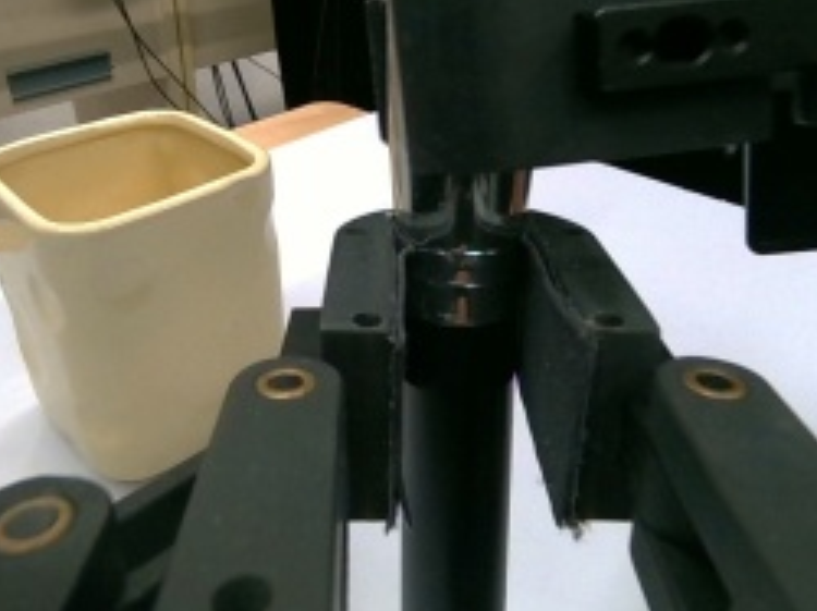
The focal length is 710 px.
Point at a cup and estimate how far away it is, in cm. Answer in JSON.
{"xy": [119, 302], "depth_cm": 21.2}
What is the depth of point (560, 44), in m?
0.064
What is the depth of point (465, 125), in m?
0.064
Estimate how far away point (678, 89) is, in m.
0.065
